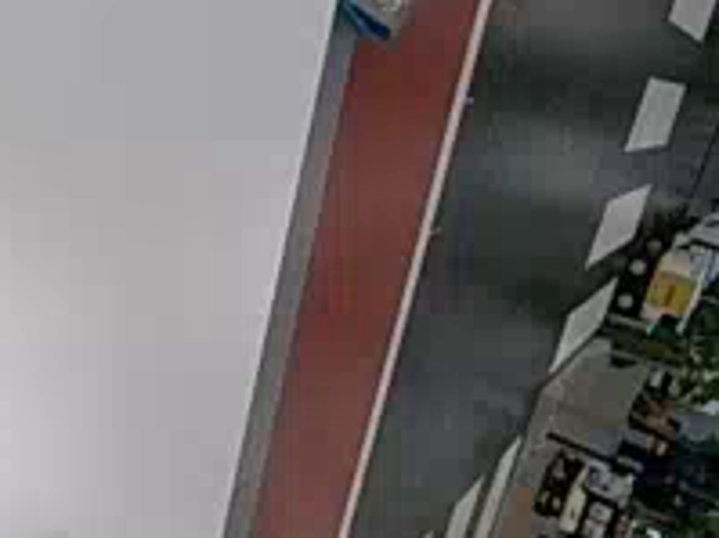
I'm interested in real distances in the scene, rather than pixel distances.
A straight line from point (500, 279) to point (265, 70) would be 13.3 feet long.
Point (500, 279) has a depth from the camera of 14.4 feet.
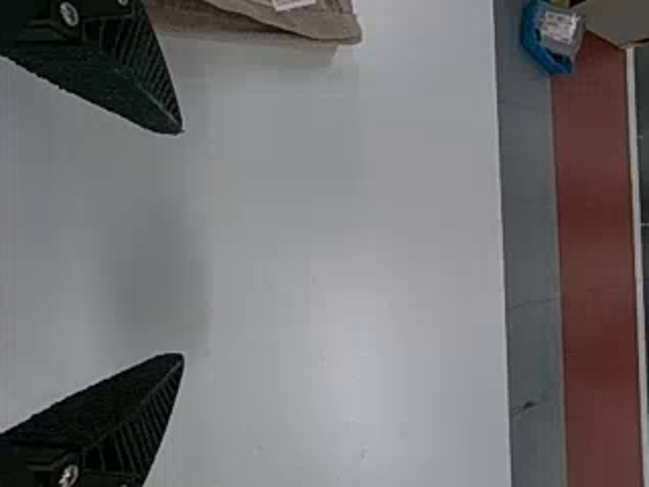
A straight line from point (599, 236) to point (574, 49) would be 3.1 feet long.
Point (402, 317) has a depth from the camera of 1.0 feet.
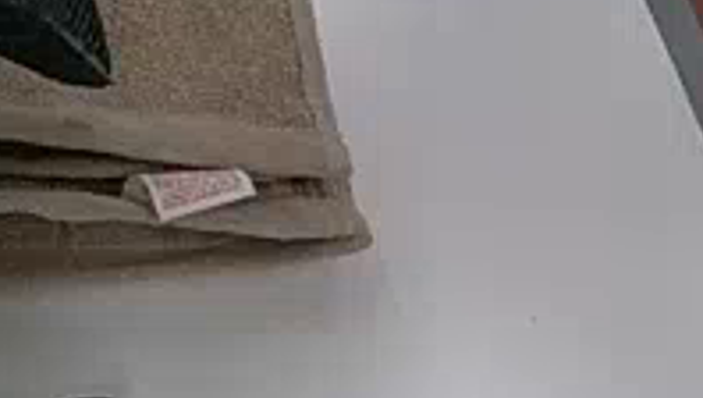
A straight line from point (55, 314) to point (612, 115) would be 0.8 feet long.
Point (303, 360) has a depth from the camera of 0.8 feet.
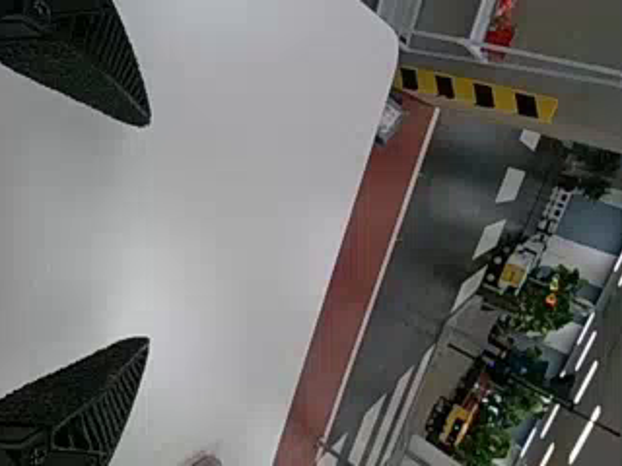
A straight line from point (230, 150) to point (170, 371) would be 0.7 feet long.
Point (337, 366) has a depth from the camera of 10.5 feet.
